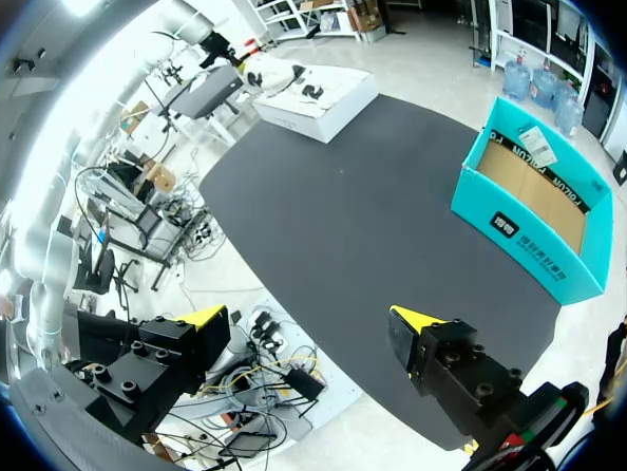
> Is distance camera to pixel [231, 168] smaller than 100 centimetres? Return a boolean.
True
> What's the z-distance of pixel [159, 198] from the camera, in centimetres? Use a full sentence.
Seen from the camera, pixel [159, 198] lies at a depth of 200.3 centimetres.
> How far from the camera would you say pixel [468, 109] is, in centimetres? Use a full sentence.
The camera is separated from pixel [468, 109] by 135.7 centimetres.
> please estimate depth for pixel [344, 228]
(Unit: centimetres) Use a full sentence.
Pixel [344, 228] lies at roughly 51.5 centimetres from the camera.
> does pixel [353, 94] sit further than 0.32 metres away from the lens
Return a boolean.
True
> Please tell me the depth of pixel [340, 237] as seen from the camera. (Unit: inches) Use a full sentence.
Pixel [340, 237] appears at a camera distance of 20.1 inches.
